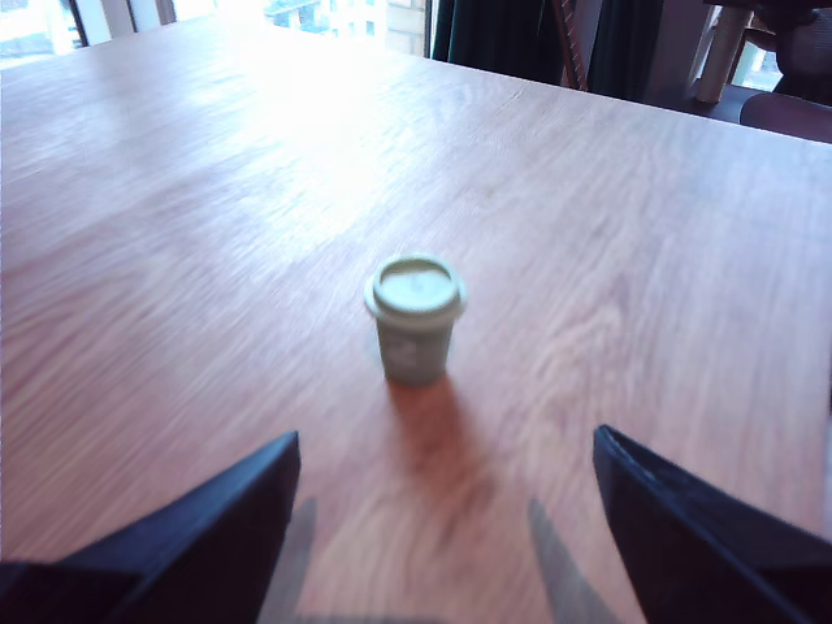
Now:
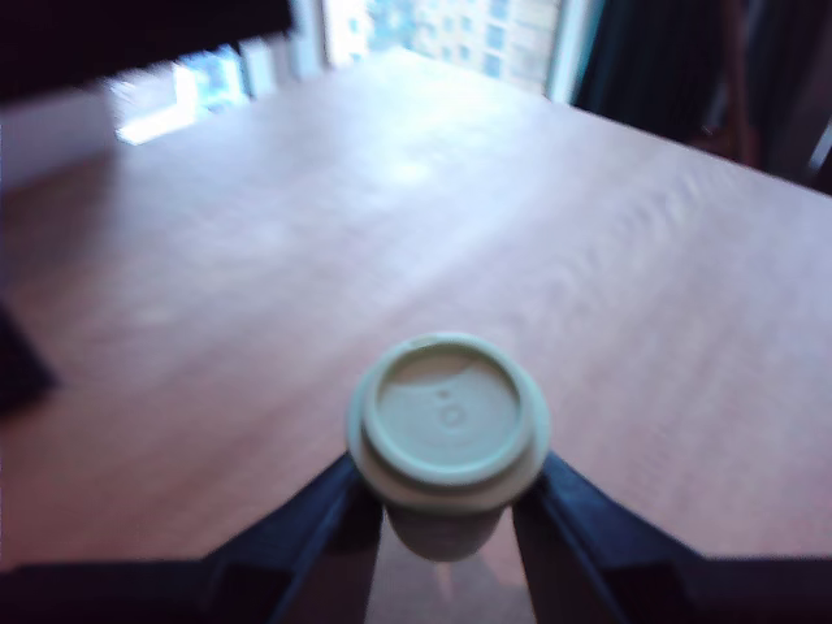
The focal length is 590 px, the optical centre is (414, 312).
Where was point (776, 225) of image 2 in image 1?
[533, 114]
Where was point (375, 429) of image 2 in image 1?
moved
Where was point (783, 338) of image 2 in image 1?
[516, 186]
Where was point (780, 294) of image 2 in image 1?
[523, 158]
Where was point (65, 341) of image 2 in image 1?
out of view
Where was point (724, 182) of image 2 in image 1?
[497, 89]
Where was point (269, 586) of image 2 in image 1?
on the gripper
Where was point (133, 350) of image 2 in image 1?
out of view
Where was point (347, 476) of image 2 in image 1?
on the gripper
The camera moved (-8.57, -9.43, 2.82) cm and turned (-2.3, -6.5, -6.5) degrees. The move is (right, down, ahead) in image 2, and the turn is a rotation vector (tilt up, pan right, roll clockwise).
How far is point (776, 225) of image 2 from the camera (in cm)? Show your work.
In image 1: (533, 114)
Lens distortion: small
With the camera's turn undone = (533, 114) rotated by (2.3, 6.5, 6.5) degrees = (631, 100)
Shift in x = 631 − 776 = -145 px
Pixels from centre = 631 − 414 = 217 px
Depth = (focal length × move right − pixels from centre × move ahead) / shift = (590 × (-8.57) − 217 × 2.82) / (-145) = (-5056.3 − 611.94) / (-145) = -5668.24 / (-145) = 39.1 cm
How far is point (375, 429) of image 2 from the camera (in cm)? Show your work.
In image 1: it moved, so can't triangulate
Estimated depth ≈ 9.4 cm
